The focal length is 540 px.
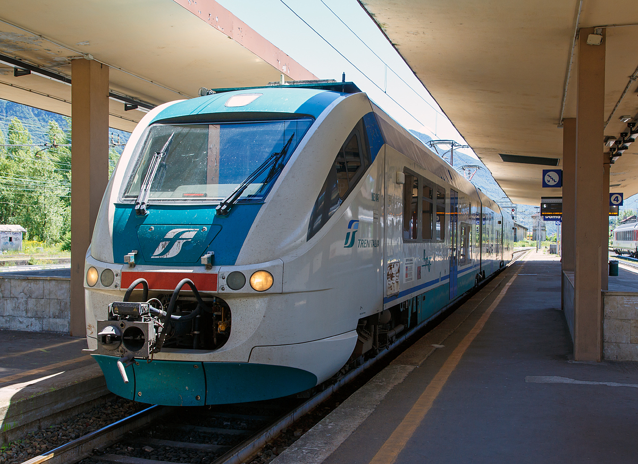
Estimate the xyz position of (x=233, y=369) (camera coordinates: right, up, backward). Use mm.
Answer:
(-688, -1107, -4336)

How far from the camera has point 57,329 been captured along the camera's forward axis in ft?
27.9

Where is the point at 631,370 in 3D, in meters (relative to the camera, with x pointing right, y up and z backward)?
(3.74, -1.66, -6.44)

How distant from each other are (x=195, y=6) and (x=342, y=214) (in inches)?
152

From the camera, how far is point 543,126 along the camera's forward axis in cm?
1362

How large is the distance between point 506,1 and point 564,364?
15.1 ft

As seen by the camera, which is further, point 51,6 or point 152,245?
point 51,6

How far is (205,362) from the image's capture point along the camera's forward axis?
4.29 m

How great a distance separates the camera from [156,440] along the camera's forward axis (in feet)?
15.4

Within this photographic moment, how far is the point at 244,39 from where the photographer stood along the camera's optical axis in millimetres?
8031

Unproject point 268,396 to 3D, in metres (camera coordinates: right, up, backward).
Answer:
(-0.42, -1.38, -4.49)

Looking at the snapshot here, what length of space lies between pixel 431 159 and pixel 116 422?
6480mm

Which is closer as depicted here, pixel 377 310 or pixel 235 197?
pixel 235 197

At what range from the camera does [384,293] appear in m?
6.07

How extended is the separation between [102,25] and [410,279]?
5363 mm

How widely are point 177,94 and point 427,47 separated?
5.04 metres

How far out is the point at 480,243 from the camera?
16328mm

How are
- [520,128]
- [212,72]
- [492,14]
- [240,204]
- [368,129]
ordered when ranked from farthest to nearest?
1. [520,128]
2. [212,72]
3. [492,14]
4. [368,129]
5. [240,204]

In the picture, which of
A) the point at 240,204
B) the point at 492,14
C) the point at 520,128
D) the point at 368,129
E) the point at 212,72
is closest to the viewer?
the point at 240,204

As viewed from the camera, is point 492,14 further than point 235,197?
Yes

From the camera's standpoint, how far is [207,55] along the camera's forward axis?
840 cm

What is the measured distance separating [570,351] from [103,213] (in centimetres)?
637

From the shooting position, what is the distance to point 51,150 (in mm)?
56594
